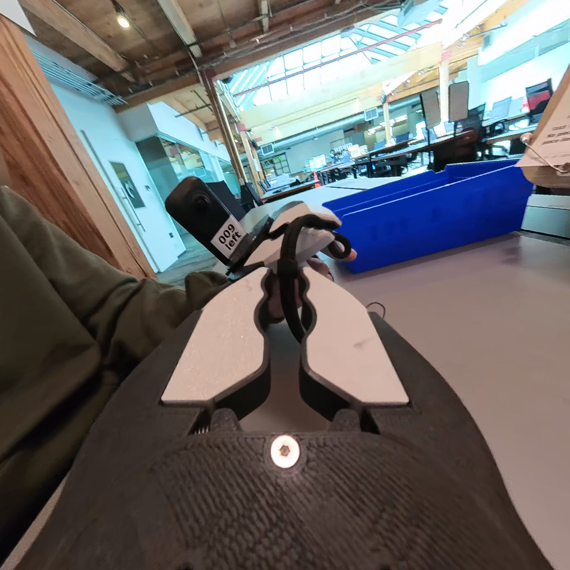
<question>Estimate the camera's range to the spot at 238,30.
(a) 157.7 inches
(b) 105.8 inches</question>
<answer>a</answer>
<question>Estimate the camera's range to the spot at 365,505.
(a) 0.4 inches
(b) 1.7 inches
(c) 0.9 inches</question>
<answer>b</answer>
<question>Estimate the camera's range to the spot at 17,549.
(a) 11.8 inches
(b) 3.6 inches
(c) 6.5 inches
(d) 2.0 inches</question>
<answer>c</answer>
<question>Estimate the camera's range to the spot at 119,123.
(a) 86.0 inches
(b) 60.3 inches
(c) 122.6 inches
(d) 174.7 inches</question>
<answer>d</answer>
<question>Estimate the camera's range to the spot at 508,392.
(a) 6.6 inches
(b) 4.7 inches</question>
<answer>a</answer>
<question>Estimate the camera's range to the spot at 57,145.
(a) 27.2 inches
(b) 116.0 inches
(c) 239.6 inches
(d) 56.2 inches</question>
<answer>a</answer>
